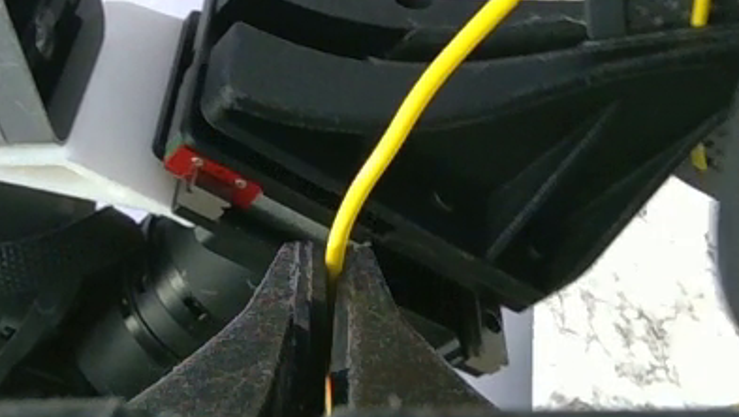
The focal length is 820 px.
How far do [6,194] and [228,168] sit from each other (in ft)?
0.248

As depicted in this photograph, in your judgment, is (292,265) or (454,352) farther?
(454,352)

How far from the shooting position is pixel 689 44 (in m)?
0.169

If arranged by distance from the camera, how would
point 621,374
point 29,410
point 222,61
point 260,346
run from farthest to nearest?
point 621,374
point 222,61
point 260,346
point 29,410

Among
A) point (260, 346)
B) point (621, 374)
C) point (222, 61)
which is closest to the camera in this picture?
point (260, 346)

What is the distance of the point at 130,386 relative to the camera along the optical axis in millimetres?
232

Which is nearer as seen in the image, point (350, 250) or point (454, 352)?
point (350, 250)

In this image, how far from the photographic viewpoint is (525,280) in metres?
0.196

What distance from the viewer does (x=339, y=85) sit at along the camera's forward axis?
16.4 centimetres

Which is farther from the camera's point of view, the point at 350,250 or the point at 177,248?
the point at 177,248

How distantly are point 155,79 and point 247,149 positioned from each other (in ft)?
0.113

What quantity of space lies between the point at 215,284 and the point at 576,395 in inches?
19.13

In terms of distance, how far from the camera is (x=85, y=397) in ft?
0.813

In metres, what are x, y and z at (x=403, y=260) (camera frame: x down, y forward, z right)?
(0.012, 0.196, 0.008)

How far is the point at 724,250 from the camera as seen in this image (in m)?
0.127

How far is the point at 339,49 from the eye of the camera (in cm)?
18.4

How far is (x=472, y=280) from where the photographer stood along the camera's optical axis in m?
0.195

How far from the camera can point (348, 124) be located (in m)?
0.160

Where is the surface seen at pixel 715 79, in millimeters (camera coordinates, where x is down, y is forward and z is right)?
(-28, 175, 75)

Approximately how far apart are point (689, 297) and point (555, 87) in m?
0.350

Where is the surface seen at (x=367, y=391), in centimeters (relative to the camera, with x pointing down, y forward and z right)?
(1.8, 8.3, 0.0)

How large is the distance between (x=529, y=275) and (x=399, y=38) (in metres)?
0.064
